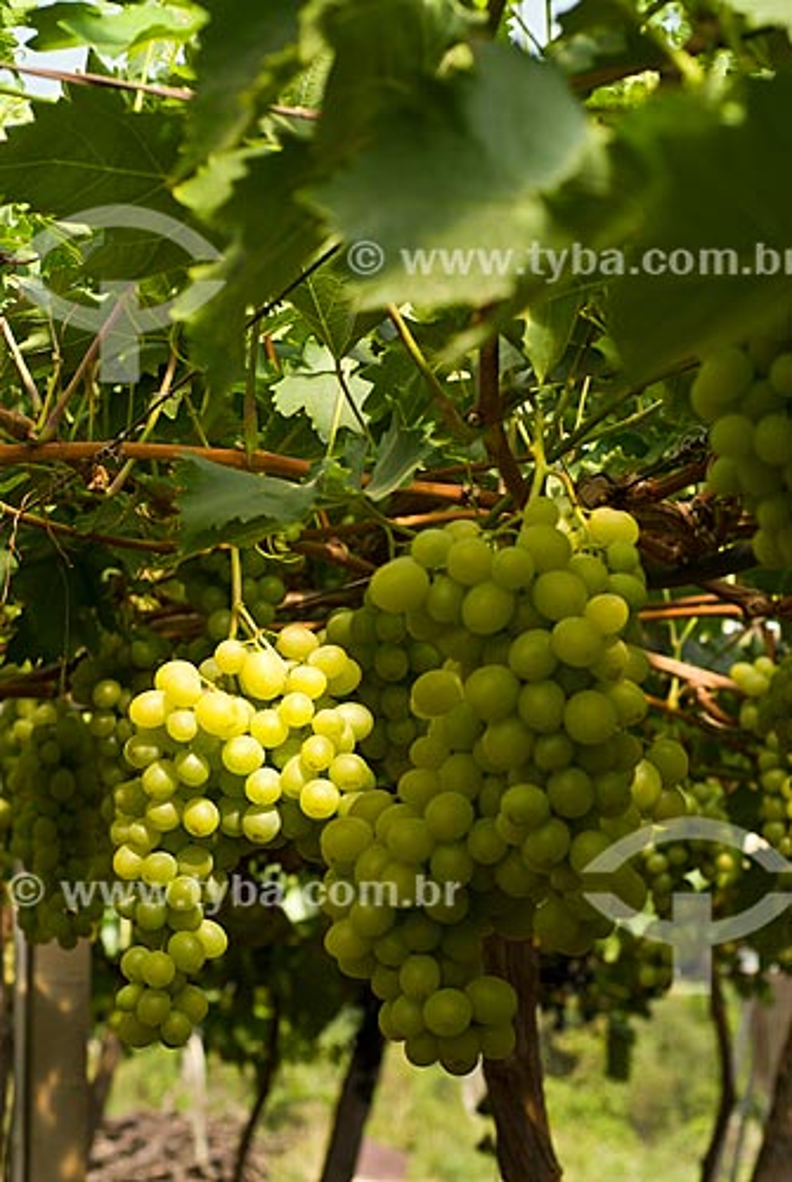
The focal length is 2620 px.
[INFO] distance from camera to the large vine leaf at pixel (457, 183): 80 cm
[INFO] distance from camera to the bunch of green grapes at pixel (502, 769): 114 cm
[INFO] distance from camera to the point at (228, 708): 137 cm
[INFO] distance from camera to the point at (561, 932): 117 cm
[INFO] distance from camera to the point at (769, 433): 96 cm
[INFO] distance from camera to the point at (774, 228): 86 cm
